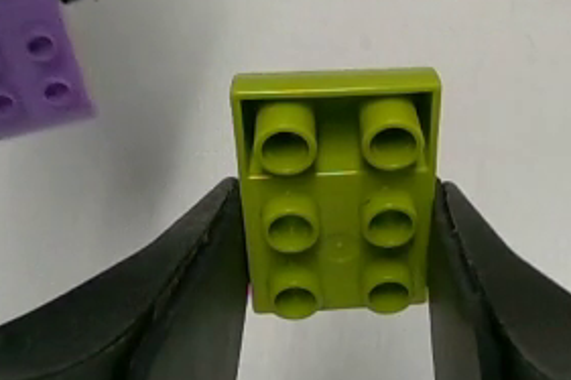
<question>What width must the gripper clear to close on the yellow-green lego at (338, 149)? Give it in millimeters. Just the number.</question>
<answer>31</answer>
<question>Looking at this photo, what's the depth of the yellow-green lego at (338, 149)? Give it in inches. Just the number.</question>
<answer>5.0</answer>
